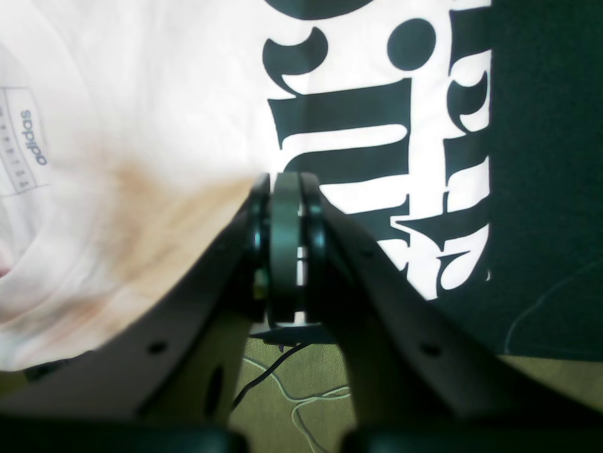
Q1. how far away is the T-shirt at (142, 94) from the camera in this shot
Report lengths in cm. No need to be exact. Say it as you would aloud.
A1. sixteen centimetres

Q2. How far from the camera would you say the black cloth at (582, 156) is (cm)? No need to be exact. Say it as you would aloud.
A2. eighteen centimetres

Q3. Less than 40 centimetres from the camera: is that where the spot at (44, 182) is? Answer yes or no.
A3. yes

Q4. Could you estimate how far the spot at (276, 275) is from the camera (cm)? No need to be exact. Say it as you would aloud.
A4. nine centimetres

Q5. From the camera's point of view, is the spot at (137, 172) or the spot at (548, 323) farther away?
A5. the spot at (548, 323)

Q6. Compare the depth of the spot at (176, 319) and the spot at (476, 87); which is closer to the camera?
A6. the spot at (176, 319)

Q7. Depth estimate for the spot at (509, 49), please. Report lengths in cm. No need to be exact. Say it as you would aloud.
A7. sixteen centimetres

